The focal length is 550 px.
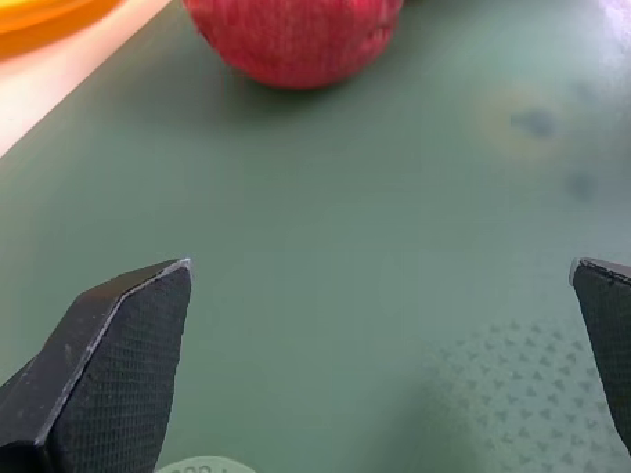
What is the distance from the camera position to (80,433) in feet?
0.20

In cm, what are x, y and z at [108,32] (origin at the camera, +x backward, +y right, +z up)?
(-23.2, -8.8, 8.7)

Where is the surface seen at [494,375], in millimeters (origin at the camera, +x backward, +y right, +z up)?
(-129, 43, -33)

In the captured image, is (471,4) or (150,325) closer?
(150,325)

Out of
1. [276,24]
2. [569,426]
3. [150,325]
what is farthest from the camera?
[276,24]

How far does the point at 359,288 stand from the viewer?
5.65 inches

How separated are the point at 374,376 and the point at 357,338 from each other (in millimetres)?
11

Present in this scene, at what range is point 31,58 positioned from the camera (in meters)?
0.22

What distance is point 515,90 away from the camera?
0.20 meters

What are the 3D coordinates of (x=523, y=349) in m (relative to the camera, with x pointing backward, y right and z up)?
(-0.134, 0.052, -0.028)

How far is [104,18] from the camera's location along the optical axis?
0.786 ft

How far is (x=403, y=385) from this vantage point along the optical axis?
12.7 cm

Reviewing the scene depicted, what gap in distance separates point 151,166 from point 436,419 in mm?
115

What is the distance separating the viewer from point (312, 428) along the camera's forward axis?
120 mm

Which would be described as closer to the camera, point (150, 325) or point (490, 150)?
point (150, 325)

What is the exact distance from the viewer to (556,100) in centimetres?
19.7

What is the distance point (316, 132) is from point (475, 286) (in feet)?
0.25

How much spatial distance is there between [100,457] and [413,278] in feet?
0.32

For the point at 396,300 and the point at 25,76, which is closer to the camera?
the point at 396,300

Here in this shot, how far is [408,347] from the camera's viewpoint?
0.13 meters

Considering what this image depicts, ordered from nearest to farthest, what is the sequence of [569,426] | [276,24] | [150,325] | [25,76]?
[150,325], [569,426], [276,24], [25,76]

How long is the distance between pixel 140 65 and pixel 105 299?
0.531ft

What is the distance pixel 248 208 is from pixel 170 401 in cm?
8.2
